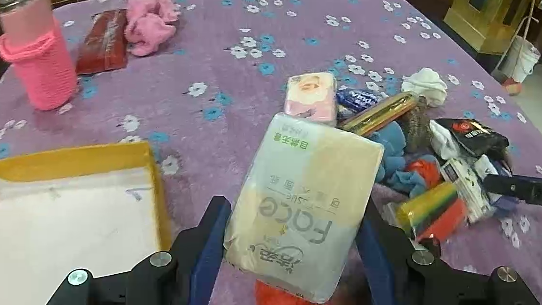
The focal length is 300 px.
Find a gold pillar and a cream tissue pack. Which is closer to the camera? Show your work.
Gold pillar: pixel (491, 4), depth ≈ 174.1 cm
Cream tissue pack: pixel (298, 212), depth ≈ 10.3 cm
Depths: 10.3 < 174.1
Closer: cream tissue pack
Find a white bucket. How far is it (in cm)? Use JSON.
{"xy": [523, 56], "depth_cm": 174.5}
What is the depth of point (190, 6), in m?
0.458
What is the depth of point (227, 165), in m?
0.264
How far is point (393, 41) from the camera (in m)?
0.488
